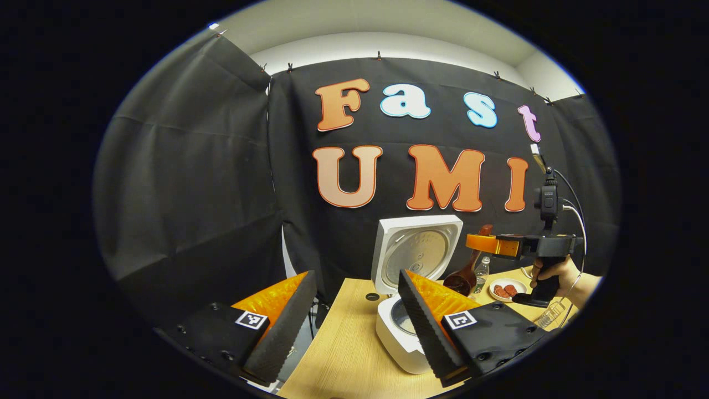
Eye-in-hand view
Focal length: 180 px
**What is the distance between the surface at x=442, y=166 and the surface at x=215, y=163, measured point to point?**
approx. 89.5 cm

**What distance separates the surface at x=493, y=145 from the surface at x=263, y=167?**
approx. 113.4 cm

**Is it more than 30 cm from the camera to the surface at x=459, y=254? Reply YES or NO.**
YES

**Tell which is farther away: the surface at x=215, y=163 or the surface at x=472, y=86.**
the surface at x=472, y=86

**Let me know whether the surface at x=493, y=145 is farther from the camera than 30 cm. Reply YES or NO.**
YES

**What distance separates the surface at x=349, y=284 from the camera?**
approx. 73.7 cm

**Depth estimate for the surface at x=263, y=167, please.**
approx. 78.4 cm

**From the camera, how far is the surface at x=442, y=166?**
approx. 68.4 cm

